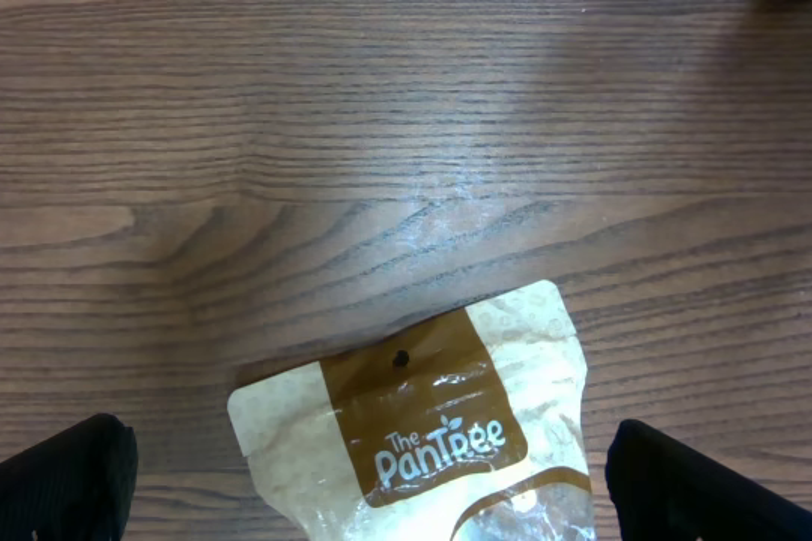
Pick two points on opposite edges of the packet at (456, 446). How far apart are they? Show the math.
Real size ≈ 14.0 cm
Edges: (274, 507), (580, 406)
Size in the image = √((580 - 274)² + (507 - 406)²) = 322 px
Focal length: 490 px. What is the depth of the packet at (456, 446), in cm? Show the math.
Distance = focal length · real size / size in the image = 490 · 14.0 / 322 = 21.3 cm
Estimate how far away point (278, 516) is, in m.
0.23
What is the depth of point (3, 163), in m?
0.21
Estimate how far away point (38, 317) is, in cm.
21.7
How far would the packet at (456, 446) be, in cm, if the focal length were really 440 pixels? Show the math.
Distance = focal length · real size / size in the image = 440 · 14.0 / 322 = 19.1 cm
